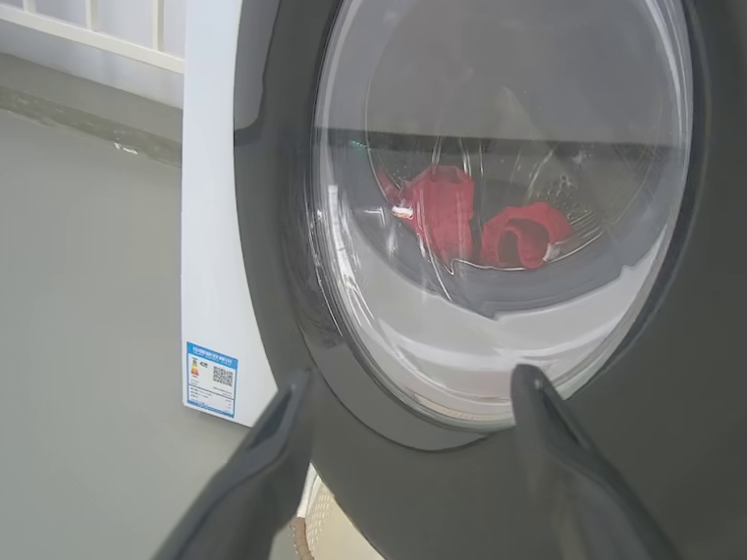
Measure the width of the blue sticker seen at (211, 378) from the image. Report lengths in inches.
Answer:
2.6 in
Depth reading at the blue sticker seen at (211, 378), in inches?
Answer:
22.9 in
